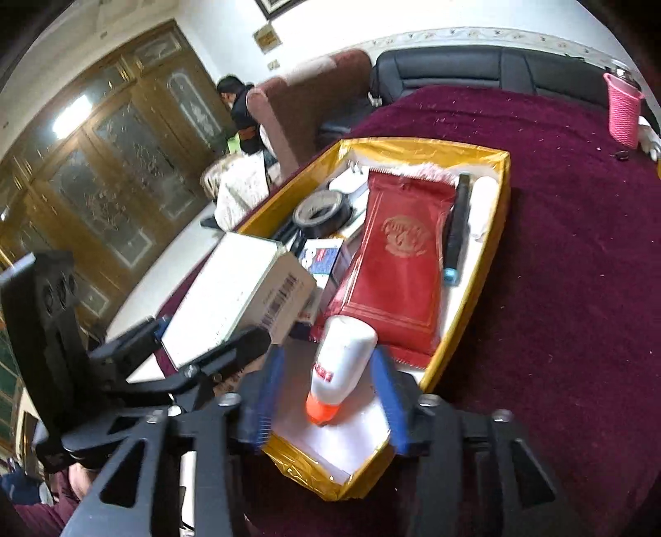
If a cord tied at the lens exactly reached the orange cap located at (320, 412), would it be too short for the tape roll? yes
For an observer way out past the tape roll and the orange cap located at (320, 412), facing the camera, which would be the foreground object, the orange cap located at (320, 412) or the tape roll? the tape roll
